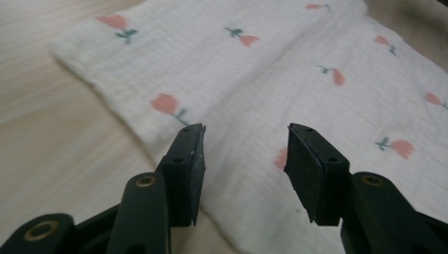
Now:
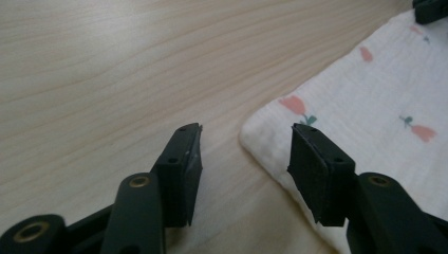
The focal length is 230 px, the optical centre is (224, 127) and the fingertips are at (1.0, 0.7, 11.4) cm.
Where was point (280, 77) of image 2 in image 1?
out of view
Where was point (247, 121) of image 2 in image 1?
[56, 34]
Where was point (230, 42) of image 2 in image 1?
out of view
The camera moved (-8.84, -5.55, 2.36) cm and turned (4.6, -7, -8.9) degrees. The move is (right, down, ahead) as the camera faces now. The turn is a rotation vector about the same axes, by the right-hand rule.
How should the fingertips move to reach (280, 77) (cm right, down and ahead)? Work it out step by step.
Match in image 1: out of view, so can't triangulate
Depth ≈ 15.5 cm
Right of the camera = (x − centre x) × depth / focal length = (280 − 224) × 15.5 / 230 = 3.8 cm
Down from the camera = (y − centre y) × depth / focal length = (77 − 127) × 15.5 / 230 = -3.4 cm
Offset = (right, down, depth) − fingertips = (3.8, -3.4, 15.5) − (1.0, 0.7, 11.4) = (2.8, -4.1, 4.1) cm
Would closing now pinch that exact spot? no
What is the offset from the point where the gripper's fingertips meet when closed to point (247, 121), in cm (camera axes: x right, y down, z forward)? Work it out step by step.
Match in image 1: (56, 34)
Lens distortion: small
Corrected for the turn = (56, 34) rotated by (-4.6, 7, 8.9) degrees = (113, 40)
Parallax in x = 113 − 247 = -134 px
Pixels from centre = 113 − 224 = -111 px
Depth = (focal length × move right − pixels from centre × move ahead) / parallax = (230 × (-8.84) − (-111) × 2.36) / (-134) = (-2033.2 − (-261.96)) / (-134) = -1771.24 / (-134) = 13.2 cm
Right of the camera = (x − centre x) × depth / focal length = (247 − 224) × 13.2 / 230 = 1.3 cm
Down from the camera = (y − centre y) × depth / focal length = (121 − 127) × 13.2 / 230 = -0.3 cm
Offset = (right, down, depth) − fingertips = (1.3, -0.3, 13.2) − (1.0, 0.7, 11.4) = (0.3, -1.0, 1.8) cm
Would closing now pinch that exact spot? no
